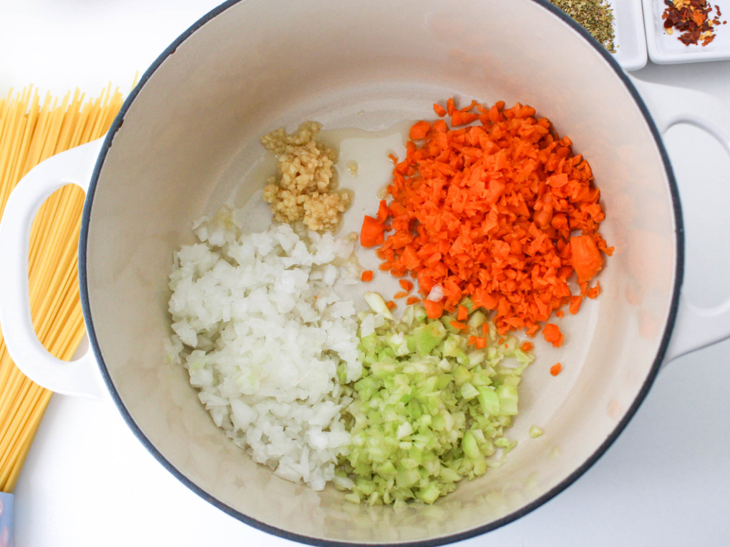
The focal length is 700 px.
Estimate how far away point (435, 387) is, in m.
0.311
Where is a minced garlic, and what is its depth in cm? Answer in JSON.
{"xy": [304, 179], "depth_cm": 33.4}
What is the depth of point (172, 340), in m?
0.326
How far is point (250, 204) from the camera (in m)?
0.351
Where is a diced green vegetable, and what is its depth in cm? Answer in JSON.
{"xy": [426, 406], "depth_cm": 30.8}
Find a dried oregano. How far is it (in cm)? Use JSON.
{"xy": [586, 12], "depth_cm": 33.5}
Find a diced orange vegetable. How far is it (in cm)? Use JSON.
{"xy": [492, 217], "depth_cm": 30.5}
